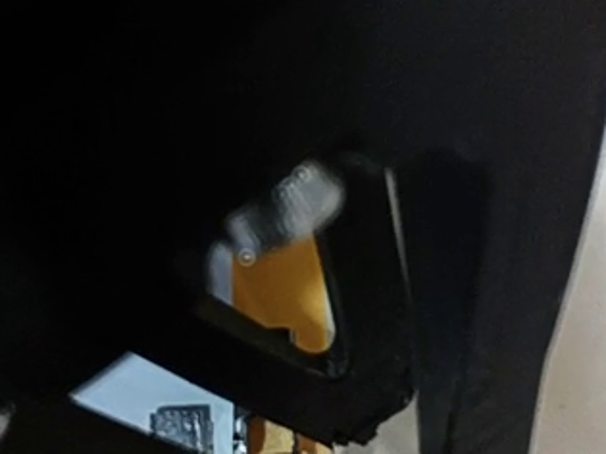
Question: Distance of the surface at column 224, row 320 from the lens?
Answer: Approximately 7.7 cm.

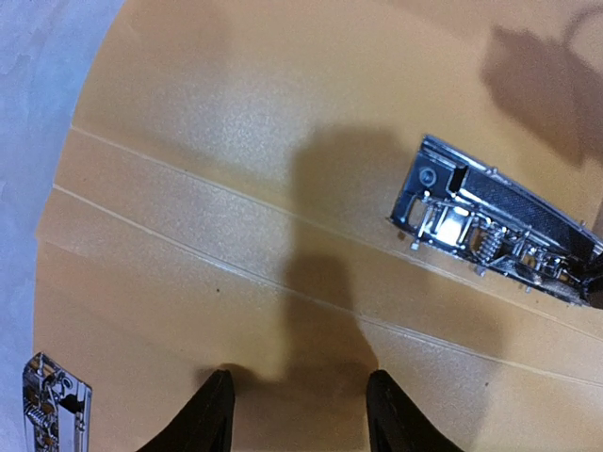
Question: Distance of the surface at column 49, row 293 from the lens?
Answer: Approximately 9.3 cm.

